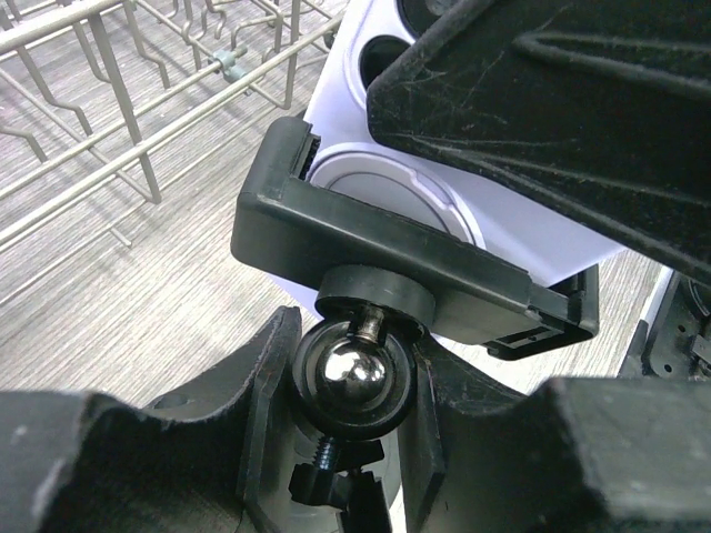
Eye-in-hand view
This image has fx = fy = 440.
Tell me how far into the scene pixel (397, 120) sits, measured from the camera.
8.6 centimeters, roughly.
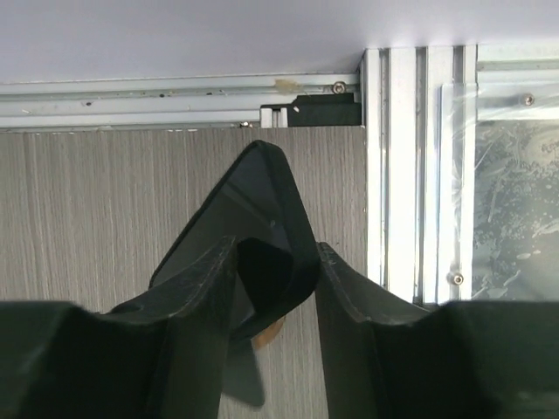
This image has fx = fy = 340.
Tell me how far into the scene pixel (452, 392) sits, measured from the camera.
3.7 centimeters, roughly.
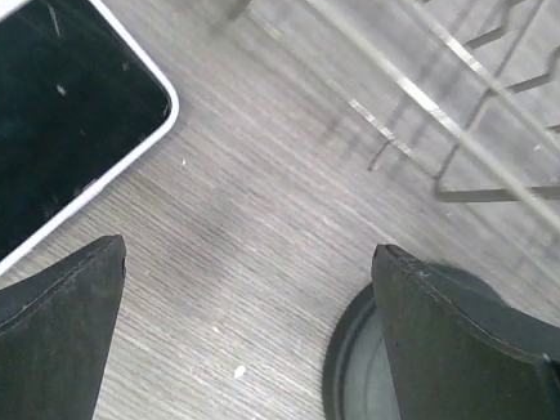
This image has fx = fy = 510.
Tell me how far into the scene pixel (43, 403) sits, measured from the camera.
9.4 centimeters, roughly.
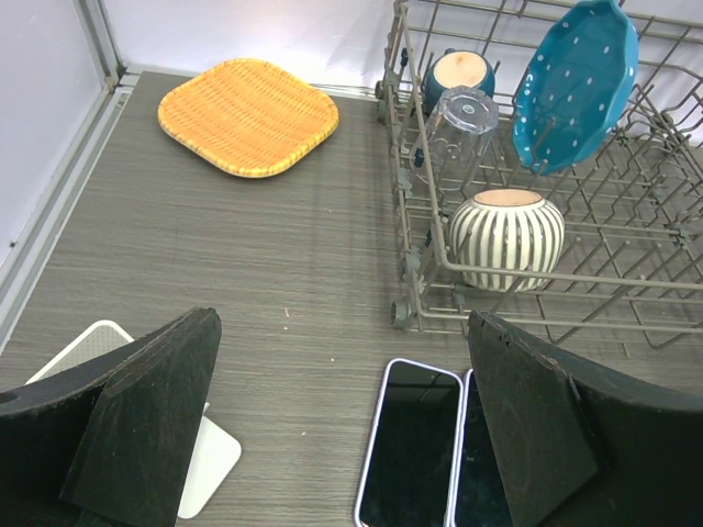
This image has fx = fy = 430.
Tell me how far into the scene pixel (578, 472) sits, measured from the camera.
8.0 centimeters, roughly.
